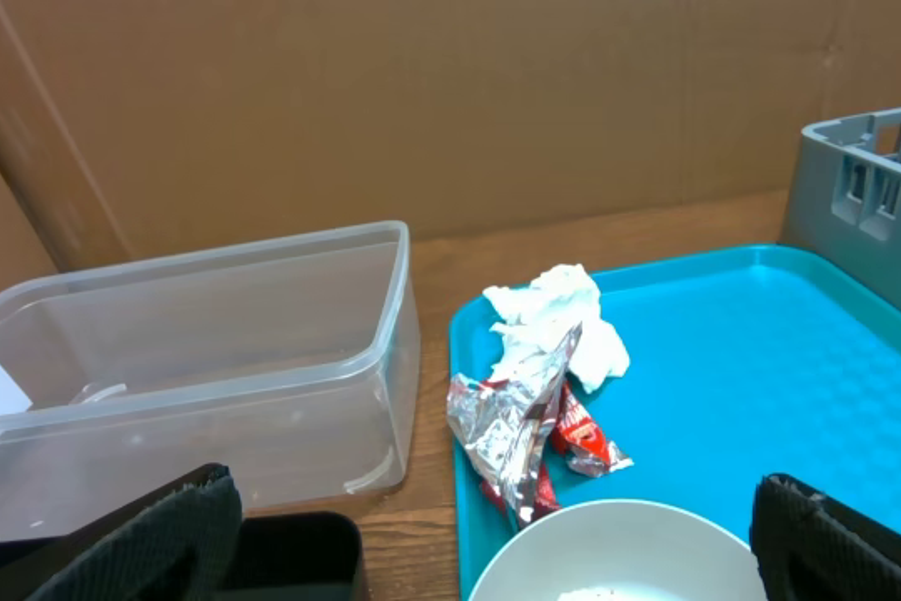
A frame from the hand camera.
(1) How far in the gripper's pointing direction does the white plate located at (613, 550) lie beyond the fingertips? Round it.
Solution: 3 inches
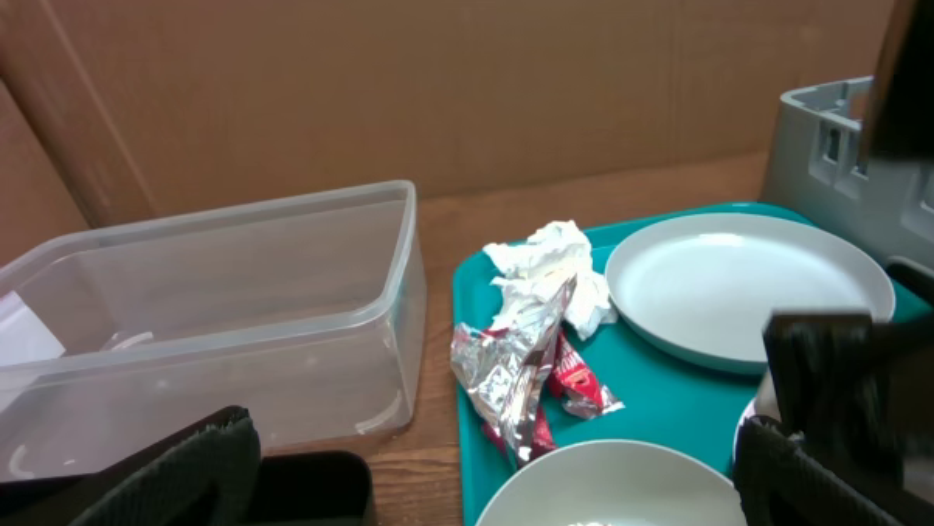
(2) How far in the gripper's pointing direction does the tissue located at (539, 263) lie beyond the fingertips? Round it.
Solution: 10 inches
